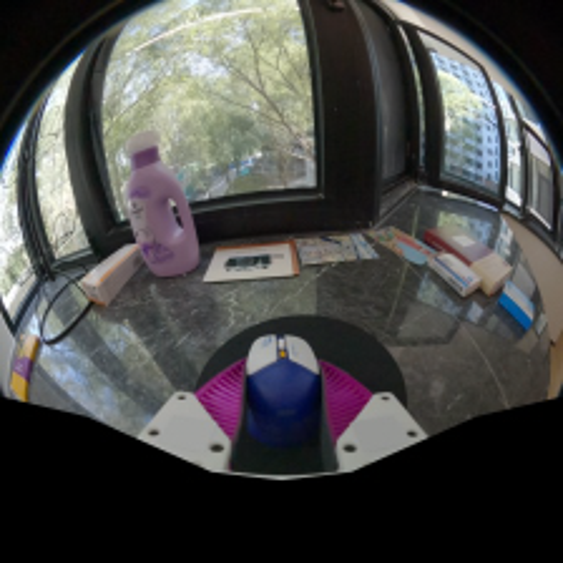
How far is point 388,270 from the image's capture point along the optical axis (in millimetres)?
349

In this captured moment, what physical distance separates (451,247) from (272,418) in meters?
0.453

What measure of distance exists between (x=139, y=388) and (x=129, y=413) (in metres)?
0.039

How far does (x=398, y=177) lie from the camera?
77.2 centimetres

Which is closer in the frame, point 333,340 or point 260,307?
point 333,340

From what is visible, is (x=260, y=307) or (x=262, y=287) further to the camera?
(x=262, y=287)

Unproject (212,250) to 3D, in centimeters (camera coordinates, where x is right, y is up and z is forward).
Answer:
(-14.6, 6.5, 44.5)

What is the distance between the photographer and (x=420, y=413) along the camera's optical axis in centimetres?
15.5

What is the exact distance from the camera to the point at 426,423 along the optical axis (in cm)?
14.4

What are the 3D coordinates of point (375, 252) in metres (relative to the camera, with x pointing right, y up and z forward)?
(0.181, 0.054, 0.396)

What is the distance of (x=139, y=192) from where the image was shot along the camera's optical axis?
27.8 centimetres

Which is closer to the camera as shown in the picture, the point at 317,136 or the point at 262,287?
the point at 262,287

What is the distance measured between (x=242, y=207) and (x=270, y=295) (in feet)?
0.676

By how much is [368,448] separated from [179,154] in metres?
0.539

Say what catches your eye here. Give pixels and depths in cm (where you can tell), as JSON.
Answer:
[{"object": "dark glossy table", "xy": [378, 307], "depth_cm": 28.1}, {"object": "cable", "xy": [64, 302]}, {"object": "pink bottle", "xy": [162, 209], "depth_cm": 31.2}]

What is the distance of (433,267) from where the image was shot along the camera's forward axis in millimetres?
340

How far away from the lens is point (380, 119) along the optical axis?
0.333m

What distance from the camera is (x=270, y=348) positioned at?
140 millimetres
